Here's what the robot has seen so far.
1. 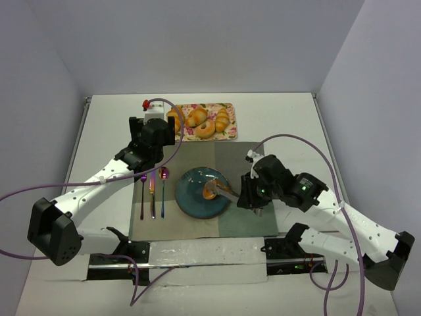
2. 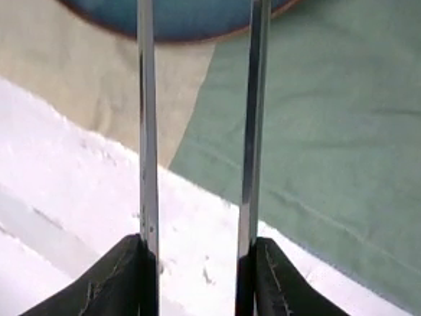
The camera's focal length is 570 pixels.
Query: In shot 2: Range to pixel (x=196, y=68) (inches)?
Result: Maybe 11.7 inches.
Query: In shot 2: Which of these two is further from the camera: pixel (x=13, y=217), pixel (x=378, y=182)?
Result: Pixel (x=13, y=217) sits farther back.
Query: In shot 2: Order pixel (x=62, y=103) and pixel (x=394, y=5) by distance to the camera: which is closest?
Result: It looks like pixel (x=394, y=5) is nearer.
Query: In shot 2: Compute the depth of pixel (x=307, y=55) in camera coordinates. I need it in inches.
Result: Its depth is about 10.7 inches.
